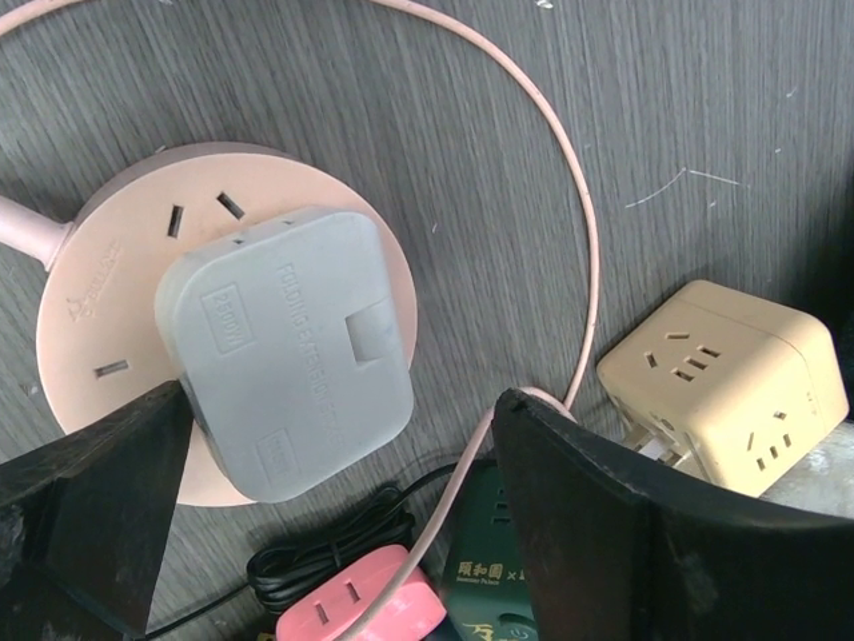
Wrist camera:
Cropping away the lower part of the picture bit by bit, which of the cream cube socket or the green adapter is the last to remain? Answer in JSON.
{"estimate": "the cream cube socket"}
Sweeping your eyes across this photo in one direction, from which side, left or right, should you start so that the cream cube socket is seen before the green adapter? Answer in JSON.
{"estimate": "right"}
If the cream cube socket were nudged slightly to the right from the camera's view, would the cream cube socket and the green adapter end up closer together or further apart? Answer in JSON.
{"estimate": "further apart"}
